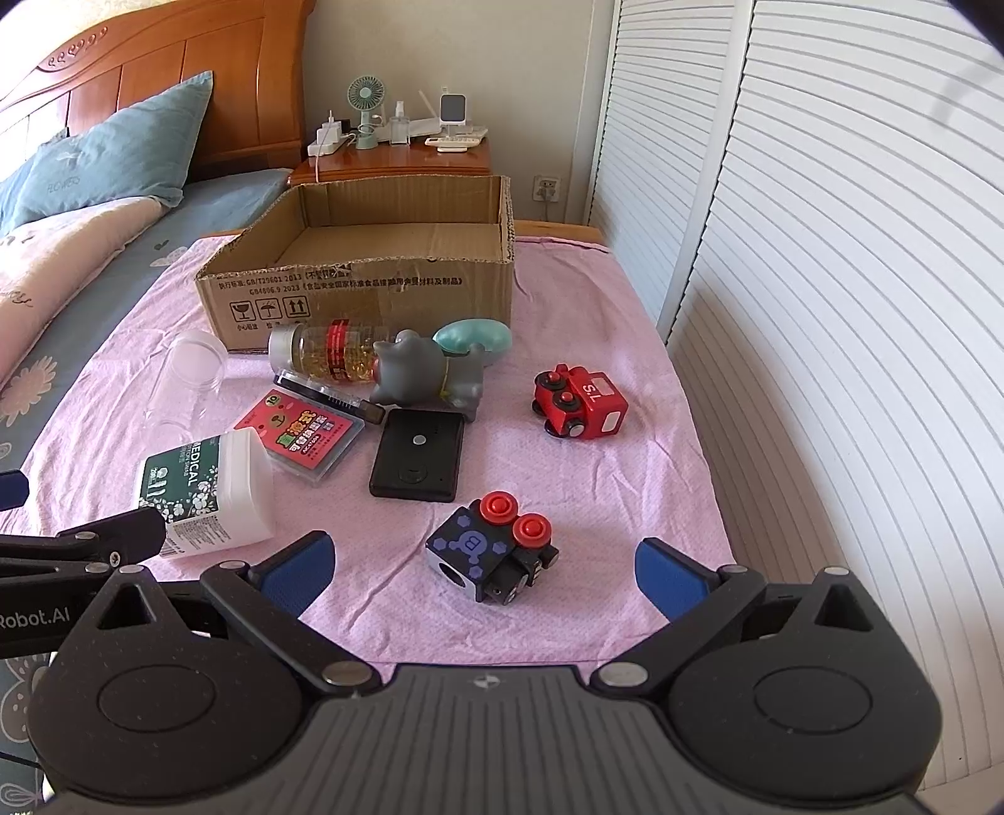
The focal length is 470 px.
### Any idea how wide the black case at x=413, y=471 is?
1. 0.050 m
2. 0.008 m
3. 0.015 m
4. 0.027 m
1

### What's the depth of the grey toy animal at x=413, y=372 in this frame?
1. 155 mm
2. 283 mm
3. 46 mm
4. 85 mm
2

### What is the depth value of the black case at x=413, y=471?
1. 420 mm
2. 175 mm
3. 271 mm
3

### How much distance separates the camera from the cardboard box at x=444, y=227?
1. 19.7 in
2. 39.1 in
1

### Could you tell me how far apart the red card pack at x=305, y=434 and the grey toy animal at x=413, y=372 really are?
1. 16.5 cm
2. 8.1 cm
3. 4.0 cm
2

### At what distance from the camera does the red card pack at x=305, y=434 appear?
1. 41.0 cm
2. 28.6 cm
2

